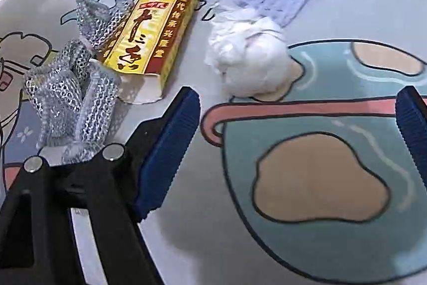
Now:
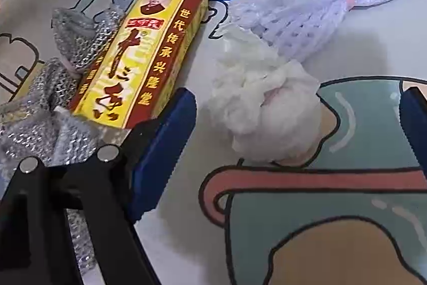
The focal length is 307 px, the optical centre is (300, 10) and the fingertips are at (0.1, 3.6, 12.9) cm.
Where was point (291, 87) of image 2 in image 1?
[265, 35]
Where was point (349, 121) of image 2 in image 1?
[312, 70]
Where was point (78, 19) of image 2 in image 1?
[96, 6]
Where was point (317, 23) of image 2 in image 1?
[285, 2]
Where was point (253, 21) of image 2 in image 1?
out of view
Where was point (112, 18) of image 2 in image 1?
[123, 7]
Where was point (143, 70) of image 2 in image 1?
[155, 35]
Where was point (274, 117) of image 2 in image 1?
[254, 53]
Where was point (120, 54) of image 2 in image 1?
[136, 26]
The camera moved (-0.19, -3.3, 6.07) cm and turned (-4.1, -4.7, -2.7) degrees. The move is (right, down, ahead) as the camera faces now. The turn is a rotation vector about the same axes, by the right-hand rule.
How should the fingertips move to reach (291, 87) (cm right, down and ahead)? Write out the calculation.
Match in image 1: (265, 35)
Lens distortion: small
With the camera's turn undone = (265, 35) rotated by (4.1, 4.7, 2.7) degrees = (290, 12)
Shift in y = 12 - 87 = -75 px
Pixels from centre = 12 - 10 = 2 px
Depth = (focal length * move down - pixels from centre * move ahead) / shift = (307 * (-3.3) - 2 * 6.07) / (-75) = (-1013.1 - 12.14) / (-75) = -1025.24 / (-75) = 13.7 cm
Right of the camera = (x - centre x) * depth / focal length = (291 - 300) * 13.7 / 307 = -0.4 cm
Down from the camera = (y - centre y) * depth / focal length = (87 - 10) * 13.7 / 307 = 3.4 cm
Offset = (right, down, depth) - fingertips = (-0.4, 3.4, 13.7) - (0.1, 3.6, 12.9) = (-0.5, -0.2, 0.8) cm
Between the fingers? maybe
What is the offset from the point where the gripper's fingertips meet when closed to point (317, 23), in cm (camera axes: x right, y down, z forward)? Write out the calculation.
Match in image 1: (285, 2)
Lens distortion: small
With the camera's turn undone = (285, 2) rotated by (4.1, 4.7, 2.7) degrees = (311, -20)
Shift in y = -20 - 23 = -43 px
Pixels from centre = -20 - 10 = -30 px
Depth = (focal length * move down - pixels from centre * move ahead) / shift = (307 * (-3.3) - (-30) * 6.07) / (-43) = (-1013.1 - (-182.1)) / (-43) = -831 / (-43) = 19.3 cm
Right of the camera = (x - centre x) * depth / focal length = (317 - 300) * 19.3 / 307 = 1.1 cm
Down from the camera = (y - centre y) * depth / focal length = (23 - 10) * 19.3 / 307 = 0.8 cm
Offset = (right, down, depth) - fingertips = (1.1, 0.8, 19.3) - (0.1, 3.6, 12.9) = (1.0, -2.8, 6.4) cm
Between the fingers? no
